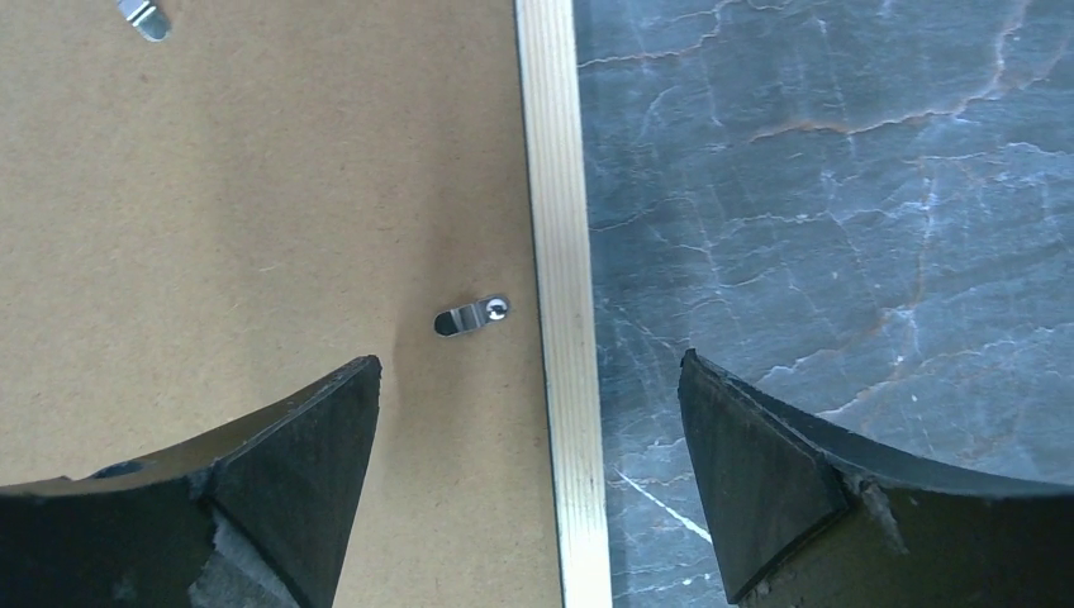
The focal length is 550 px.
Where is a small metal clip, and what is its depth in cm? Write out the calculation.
Position in the image: (456, 322)
Endpoints: (434, 328), (509, 304)
Apparent size = sqrt((509 - 434)^2 + (328 - 304)^2) = 79 px
True size: about 2.4 cm
Depth = focal length * true size / apparent size = 550 * 2.4 / 79 = 16.7 cm
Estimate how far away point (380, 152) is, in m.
0.164
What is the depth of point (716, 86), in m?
0.170
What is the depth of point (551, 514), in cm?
18.1
